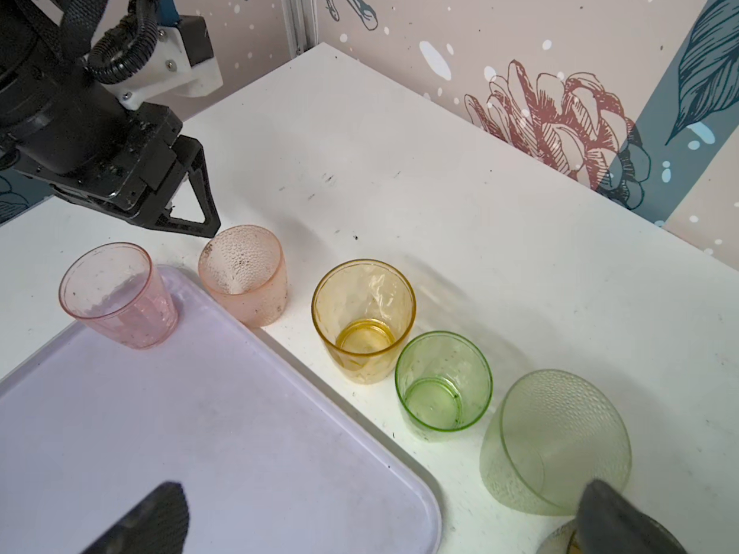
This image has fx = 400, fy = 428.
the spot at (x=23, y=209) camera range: 56.0 cm
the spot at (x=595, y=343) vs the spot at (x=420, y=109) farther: the spot at (x=420, y=109)
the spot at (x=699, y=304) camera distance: 41.4 cm
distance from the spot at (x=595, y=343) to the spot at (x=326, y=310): 27.1 cm
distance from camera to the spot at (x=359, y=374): 34.1 cm
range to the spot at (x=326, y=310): 35.4 cm
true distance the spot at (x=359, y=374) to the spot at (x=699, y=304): 37.3 cm
